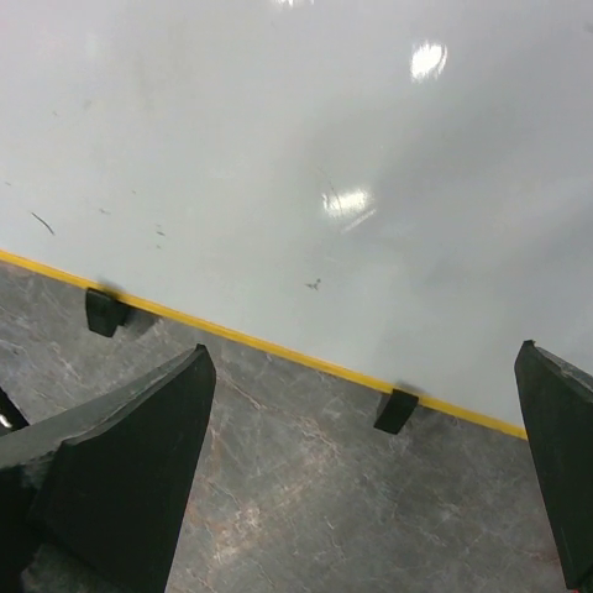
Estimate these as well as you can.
Operator: From where this photo was taken, how far away is the whiteboard at pixel (404, 184)? (in cm) Just the number.
Robot: 18.9
Operator: On which side, left or right, of the fingers is the whiteboard at pixel (404, 184)?
Robot: right
